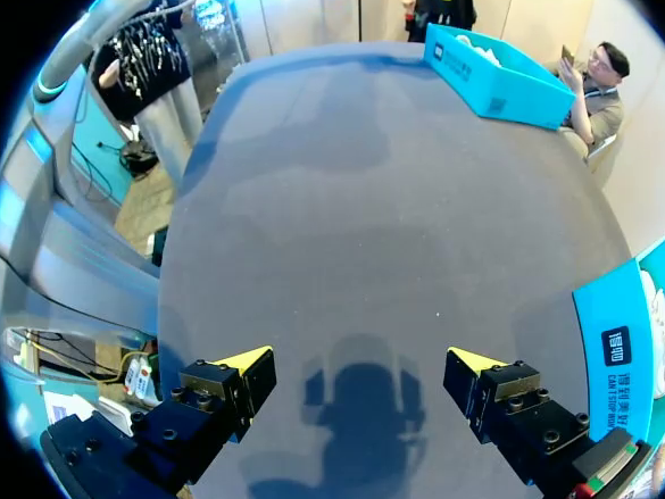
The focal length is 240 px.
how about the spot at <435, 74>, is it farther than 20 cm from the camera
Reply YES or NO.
YES
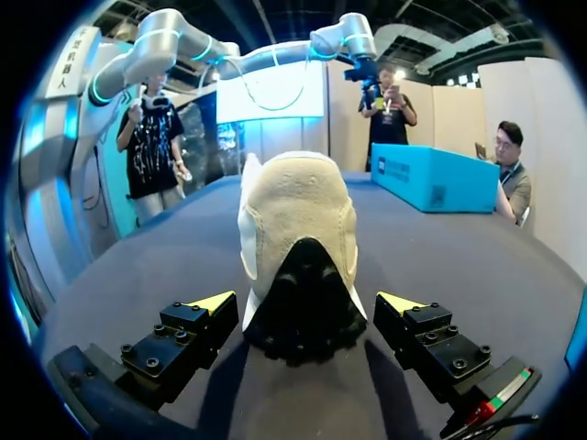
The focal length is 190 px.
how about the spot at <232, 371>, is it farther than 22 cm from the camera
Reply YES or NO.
NO
